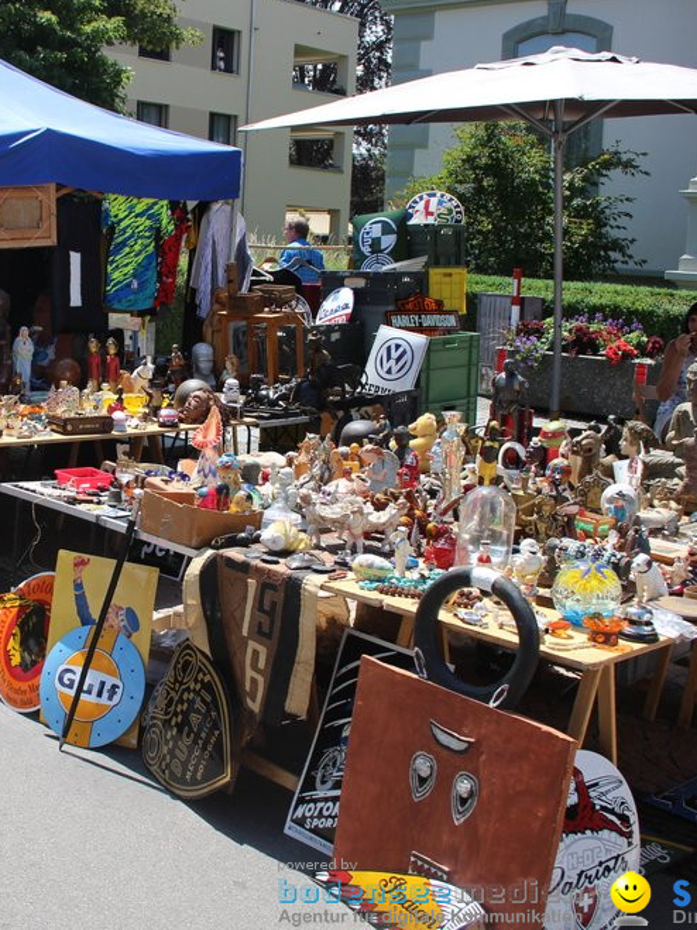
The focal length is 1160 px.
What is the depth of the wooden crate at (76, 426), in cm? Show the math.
Endpoints: (48, 426), (114, 424)
True span ≈ 37.4 cm
Apparent span = √((114 - 48)² + (426 - 424)²) = 66 px
Depth = focal length · true span / apparent span = 1160 · 37.4 / 66 = 657.3 cm
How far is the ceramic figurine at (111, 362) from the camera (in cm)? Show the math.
Endpoints: (112, 336), (112, 387)
True span ≈ 36.4 cm
Apparent span = 387 - 336 = 51 px
Depth = focal length · true span / apparent span = 1160 · 36.4 / 51 = 827.9 cm
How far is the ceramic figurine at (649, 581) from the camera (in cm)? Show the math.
Endpoints: (642, 553), (653, 601)
True span ≈ 15.9 cm
Apparent span = √((653 - 642)² + (601 - 553)²) = 49 px
Depth = focal length · true span / apparent span = 1160 · 15.9 / 49 = 376.4 cm
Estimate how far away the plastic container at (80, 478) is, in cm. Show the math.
Endpoints: (55, 479), (113, 479)
True span ≈ 27.2 cm
Apparent span = 113 - 55 = 58 px
Depth = focal length · true span / apparent span = 1160 · 27.2 / 58 = 544.0 cm
